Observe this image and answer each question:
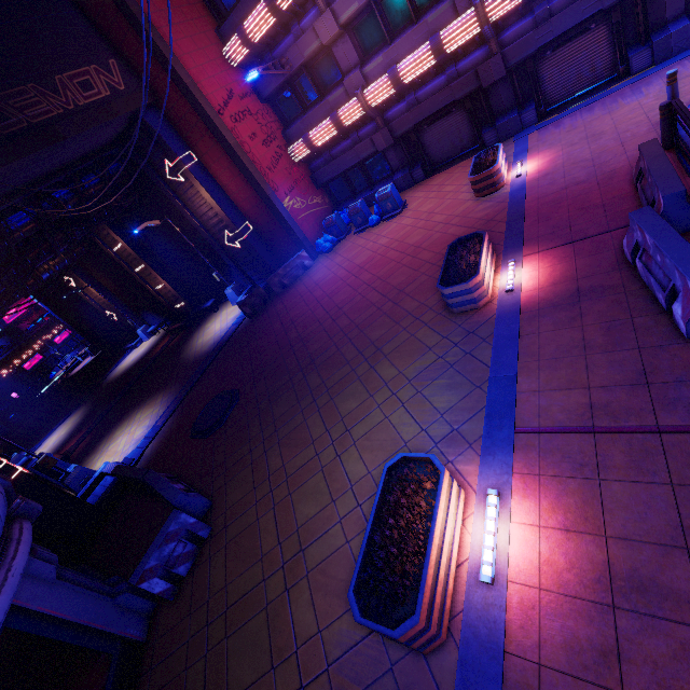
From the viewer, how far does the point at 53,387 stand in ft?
141

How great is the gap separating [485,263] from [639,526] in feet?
19.5

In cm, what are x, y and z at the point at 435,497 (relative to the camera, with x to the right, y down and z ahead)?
(125, 212, 480)

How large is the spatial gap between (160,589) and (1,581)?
10.1 ft

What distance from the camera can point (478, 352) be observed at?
23.7 feet

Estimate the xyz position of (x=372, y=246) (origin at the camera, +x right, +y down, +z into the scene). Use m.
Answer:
(1.18, -4.25, 14.86)

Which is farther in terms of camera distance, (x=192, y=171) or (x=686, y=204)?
(x=192, y=171)

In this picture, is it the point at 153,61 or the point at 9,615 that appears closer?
the point at 9,615

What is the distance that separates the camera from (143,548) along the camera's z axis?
8992 millimetres

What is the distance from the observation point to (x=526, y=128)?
14.2 m

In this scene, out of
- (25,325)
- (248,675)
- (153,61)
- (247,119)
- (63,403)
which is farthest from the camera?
(25,325)

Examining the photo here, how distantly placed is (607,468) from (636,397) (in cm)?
120

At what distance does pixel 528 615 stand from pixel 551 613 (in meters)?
0.24

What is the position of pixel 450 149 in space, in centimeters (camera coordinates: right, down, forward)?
(497, -926, 1633)

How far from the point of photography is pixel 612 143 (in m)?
9.88

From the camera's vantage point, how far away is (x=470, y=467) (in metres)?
5.58

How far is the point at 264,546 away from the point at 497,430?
497 centimetres

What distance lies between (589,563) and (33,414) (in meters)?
46.9

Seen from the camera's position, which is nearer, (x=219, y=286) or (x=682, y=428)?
(x=682, y=428)

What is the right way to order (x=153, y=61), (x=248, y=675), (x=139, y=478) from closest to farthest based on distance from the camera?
1. (x=248, y=675)
2. (x=139, y=478)
3. (x=153, y=61)

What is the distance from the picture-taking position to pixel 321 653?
4902mm

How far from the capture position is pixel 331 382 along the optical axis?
947cm

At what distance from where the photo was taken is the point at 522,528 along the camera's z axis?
4598 mm
